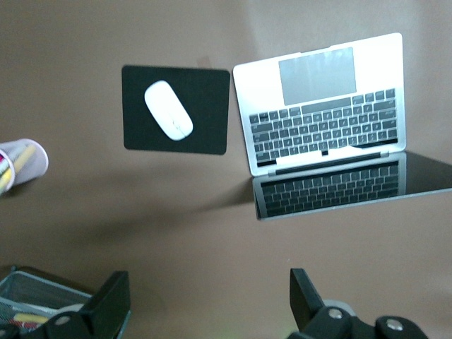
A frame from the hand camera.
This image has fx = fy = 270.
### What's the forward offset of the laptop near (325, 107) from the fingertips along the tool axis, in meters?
0.36 meters

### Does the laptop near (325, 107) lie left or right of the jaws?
Right

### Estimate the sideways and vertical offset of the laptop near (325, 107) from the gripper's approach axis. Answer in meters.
Right by 0.19 meters; up by 0.15 meters

